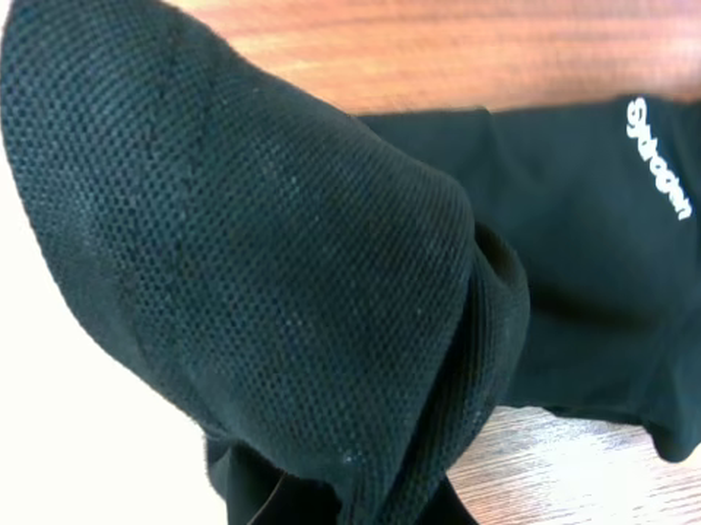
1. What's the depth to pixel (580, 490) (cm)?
26.6 centimetres
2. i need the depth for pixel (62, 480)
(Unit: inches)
8.5 inches
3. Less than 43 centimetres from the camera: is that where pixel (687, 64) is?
yes
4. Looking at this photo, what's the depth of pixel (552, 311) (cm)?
22.9 centimetres
